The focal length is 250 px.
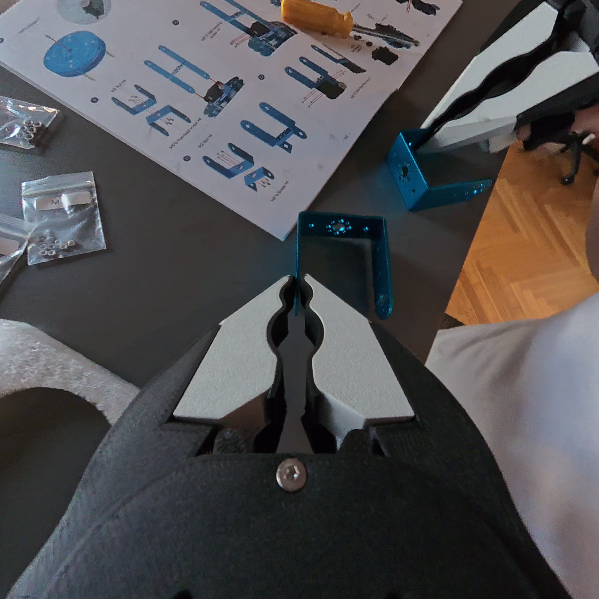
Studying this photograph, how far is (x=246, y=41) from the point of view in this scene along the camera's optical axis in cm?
21.3

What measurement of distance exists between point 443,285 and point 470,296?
1676 mm

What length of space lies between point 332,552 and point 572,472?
0.188 metres

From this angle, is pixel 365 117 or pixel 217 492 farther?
pixel 365 117

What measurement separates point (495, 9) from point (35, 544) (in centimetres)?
63.8

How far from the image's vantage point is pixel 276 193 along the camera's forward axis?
187 millimetres

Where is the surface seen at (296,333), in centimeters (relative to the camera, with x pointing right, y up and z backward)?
(-0.2, -2.1, -15.9)

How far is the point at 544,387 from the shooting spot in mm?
164

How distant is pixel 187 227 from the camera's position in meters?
0.170

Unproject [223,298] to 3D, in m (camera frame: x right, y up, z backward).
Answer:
(-0.048, 0.001, -0.159)

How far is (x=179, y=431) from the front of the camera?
6.2cm

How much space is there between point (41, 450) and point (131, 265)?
103 mm

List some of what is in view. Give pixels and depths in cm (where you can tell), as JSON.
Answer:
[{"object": "open instruction sheet", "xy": [226, 81], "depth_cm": 20.4}, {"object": "white foam ring", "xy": [39, 363]}]

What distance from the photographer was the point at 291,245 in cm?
17.7

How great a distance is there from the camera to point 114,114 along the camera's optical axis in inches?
7.37

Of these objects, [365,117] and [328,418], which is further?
[365,117]

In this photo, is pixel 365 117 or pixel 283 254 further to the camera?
pixel 365 117

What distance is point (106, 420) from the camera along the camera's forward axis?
0.427 ft
